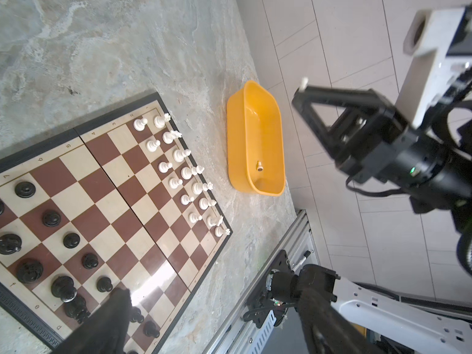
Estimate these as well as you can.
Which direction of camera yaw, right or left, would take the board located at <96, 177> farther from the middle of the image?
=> Right
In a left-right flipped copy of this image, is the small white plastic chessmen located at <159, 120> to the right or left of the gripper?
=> Right
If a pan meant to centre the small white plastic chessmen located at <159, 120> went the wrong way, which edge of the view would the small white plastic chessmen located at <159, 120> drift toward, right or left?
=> Left
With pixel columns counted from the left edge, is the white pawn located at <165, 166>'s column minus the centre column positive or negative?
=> Negative
